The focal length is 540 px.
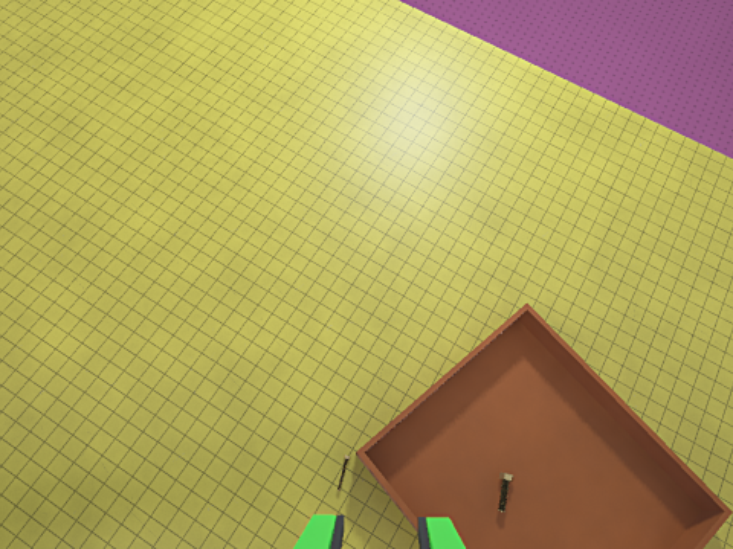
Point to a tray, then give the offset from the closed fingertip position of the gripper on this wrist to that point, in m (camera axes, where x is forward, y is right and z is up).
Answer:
[548, 452], offset (0.261, 0.135, -0.068)

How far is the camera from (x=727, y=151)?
142.9 centimetres

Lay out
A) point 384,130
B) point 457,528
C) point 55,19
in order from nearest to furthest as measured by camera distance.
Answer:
point 457,528 < point 384,130 < point 55,19

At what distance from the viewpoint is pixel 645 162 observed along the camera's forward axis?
20.28 inches

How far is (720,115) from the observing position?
4.840 feet

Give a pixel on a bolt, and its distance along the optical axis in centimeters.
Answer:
(504, 490), 39.0 centimeters

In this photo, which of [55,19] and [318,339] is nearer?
[318,339]

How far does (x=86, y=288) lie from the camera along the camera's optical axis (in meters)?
0.449

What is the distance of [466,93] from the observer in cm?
54.0

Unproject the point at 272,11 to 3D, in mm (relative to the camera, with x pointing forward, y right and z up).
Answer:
(573, -99, 280)

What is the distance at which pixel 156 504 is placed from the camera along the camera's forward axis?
15.32 inches

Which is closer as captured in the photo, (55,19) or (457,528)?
(457,528)

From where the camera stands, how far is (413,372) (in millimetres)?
431

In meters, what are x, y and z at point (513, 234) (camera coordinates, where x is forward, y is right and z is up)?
(0.481, 0.133, 0.036)

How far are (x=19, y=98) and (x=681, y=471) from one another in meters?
0.655

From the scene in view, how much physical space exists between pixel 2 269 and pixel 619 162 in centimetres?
56.0

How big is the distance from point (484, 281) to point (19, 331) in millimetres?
382

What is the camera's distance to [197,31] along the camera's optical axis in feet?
1.836

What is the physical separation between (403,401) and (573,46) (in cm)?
148.1
